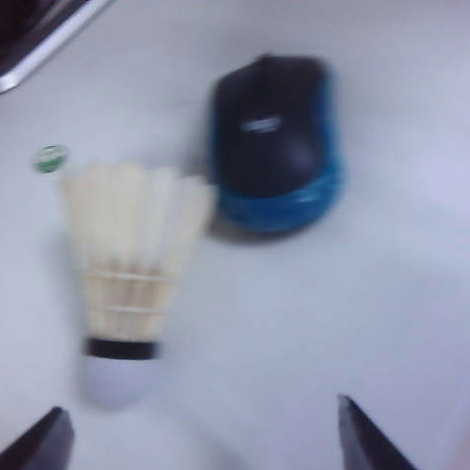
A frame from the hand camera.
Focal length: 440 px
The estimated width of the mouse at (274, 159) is 5.2 cm.
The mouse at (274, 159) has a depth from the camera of 16.9 cm.
